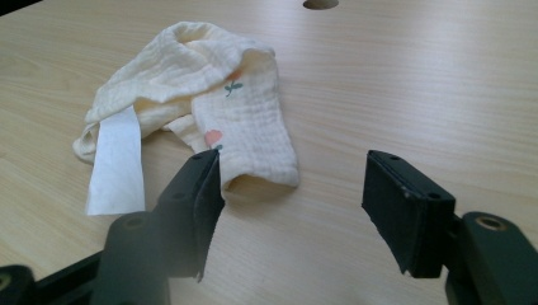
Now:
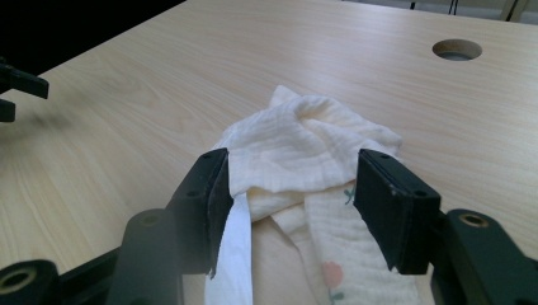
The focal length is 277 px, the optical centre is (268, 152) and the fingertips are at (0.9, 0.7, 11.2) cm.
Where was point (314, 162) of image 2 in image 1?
[199, 74]
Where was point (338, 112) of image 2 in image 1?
[215, 33]
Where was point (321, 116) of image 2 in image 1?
[201, 39]
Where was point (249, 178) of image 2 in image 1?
[136, 94]
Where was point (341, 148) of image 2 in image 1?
[218, 53]
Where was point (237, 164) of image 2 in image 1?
[125, 91]
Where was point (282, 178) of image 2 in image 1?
[169, 90]
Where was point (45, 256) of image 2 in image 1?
out of view
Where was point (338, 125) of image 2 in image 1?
[214, 40]
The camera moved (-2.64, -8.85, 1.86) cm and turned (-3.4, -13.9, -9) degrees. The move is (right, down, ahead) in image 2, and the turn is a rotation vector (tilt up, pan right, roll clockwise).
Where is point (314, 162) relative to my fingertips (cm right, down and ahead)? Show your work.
In image 1: (199, 74)
Lens distortion: small
Corrected for the turn = (199, 74) rotated by (3.4, 13.9, 9) degrees = (281, 54)
Disparity in y = 54 - 162 = -108 px
Pixels from centre = 54 - 152 = -98 px
Depth = (focal length × move down - pixels from centre × move ahead) / disparity = (277 × (-8.85) - (-98) × 1.86) / (-108) = (-2451.45 - (-182.28)) / (-108) = -2269.17 / (-108) = 21.0 cm
Right of the camera = (x - centre x) × depth / focal length = (314 - 268) × 21.0 / 277 = 3.5 cm
Down from the camera = (y - centre y) × depth / focal length = (162 - 152) × 21.0 / 277 = 0.8 cm
From the fingertips = (right, down, depth) - fingertips = (3.5, 0.8, 21.0) - (0.9, 0.7, 11.2) = (2.6, 0.1, 9.8) cm
Is that point where the fingertips would close? no
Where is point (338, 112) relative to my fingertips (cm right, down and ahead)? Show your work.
In image 1: (215, 33)
Lens distortion: small
Corrected for the turn = (215, 33) rotated by (3.4, 13.9, 9) degrees = (303, 12)
Disparity in y = 12 - 112 = -100 px
Pixels from centre = 12 - 152 = -140 px
Depth = (focal length × move down - pixels from centre × move ahead) / disparity = (277 × (-8.85) - (-140) × 1.86) / (-100) = (-2451.45 - (-260.4)) / (-100) = -2191.05 / (-100) = 21.9 cm
Right of the camera = (x - centre x) × depth / focal length = (338 - 268) × 21.9 / 277 = 5.5 cm
Down from the camera = (y - centre y) × depth / focal length = (112 - 152) × 21.9 / 277 = -3.2 cm
From the fingertips = (right, down, depth) - fingertips = (5.5, -3.2, 21.9) - (0.9, 0.7, 11.2) = (4.6, -3.9, 10.7) cm
Is that point where the fingertips would close? no
